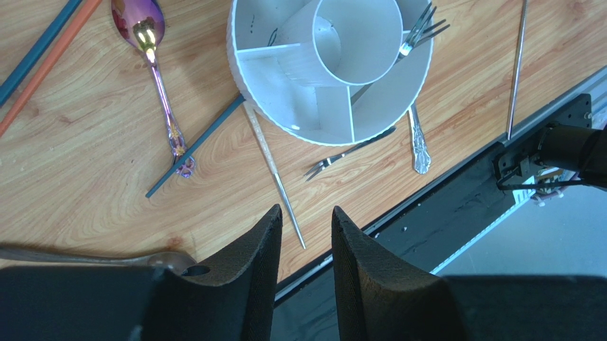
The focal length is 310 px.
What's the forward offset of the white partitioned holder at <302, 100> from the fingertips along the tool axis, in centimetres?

15.4 centimetres along the approach axis.

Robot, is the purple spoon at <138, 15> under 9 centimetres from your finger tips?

No.

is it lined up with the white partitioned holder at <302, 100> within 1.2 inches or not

No.

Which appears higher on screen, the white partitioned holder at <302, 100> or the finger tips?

The white partitioned holder at <302, 100> is higher in the frame.

